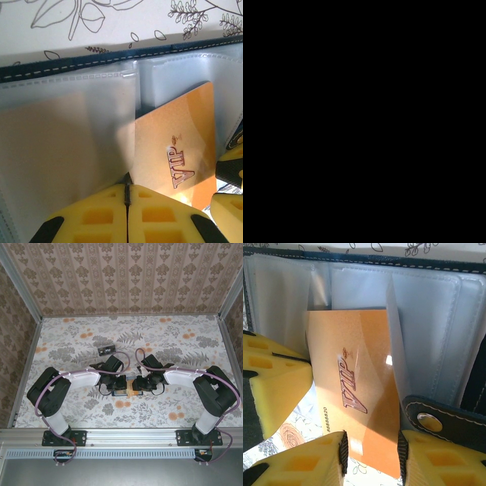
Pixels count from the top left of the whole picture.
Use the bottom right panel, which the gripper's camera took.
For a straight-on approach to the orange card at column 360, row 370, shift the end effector 0.01 m to the left and 0.03 m up.
